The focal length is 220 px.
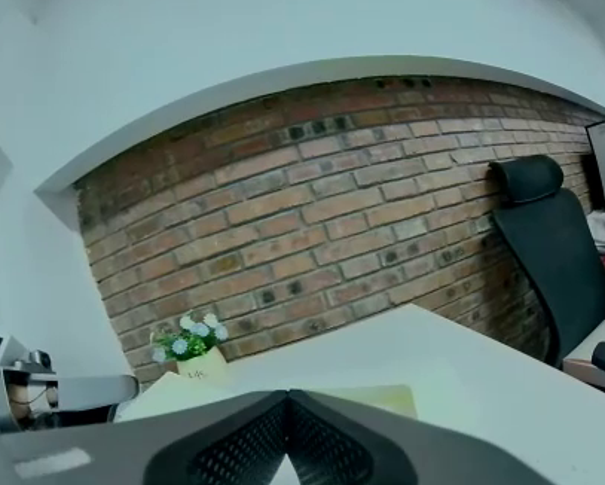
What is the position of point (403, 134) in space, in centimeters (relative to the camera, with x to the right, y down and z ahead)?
(30.8, -33.7, 64.7)

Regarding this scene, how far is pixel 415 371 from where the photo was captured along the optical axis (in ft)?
0.795

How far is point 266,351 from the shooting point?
1.899 ft

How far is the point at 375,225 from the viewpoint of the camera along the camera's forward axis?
0.624 m

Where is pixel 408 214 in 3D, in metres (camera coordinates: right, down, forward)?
(0.309, -0.086, 0.635)

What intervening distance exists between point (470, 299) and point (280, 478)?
0.760m

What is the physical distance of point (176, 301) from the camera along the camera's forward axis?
561mm

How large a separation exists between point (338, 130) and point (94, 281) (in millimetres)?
868

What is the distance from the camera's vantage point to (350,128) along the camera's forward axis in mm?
631

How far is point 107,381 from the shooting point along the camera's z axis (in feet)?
0.446

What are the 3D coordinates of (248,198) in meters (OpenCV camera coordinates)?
(-0.143, -0.120, 0.597)

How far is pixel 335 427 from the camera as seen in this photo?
64 mm

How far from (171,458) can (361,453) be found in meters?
0.057

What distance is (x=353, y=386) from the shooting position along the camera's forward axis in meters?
0.262

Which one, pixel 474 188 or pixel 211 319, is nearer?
pixel 211 319

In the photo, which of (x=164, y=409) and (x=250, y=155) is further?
(x=250, y=155)

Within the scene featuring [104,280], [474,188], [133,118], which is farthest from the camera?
[474,188]

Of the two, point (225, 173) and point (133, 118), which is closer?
point (133, 118)

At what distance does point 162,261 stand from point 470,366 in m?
0.739

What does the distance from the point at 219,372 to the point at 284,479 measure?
0.367 metres

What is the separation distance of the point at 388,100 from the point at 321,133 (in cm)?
25.7

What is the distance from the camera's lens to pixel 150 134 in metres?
0.516

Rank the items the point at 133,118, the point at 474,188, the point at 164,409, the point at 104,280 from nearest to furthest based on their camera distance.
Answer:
the point at 164,409 < the point at 133,118 < the point at 104,280 < the point at 474,188
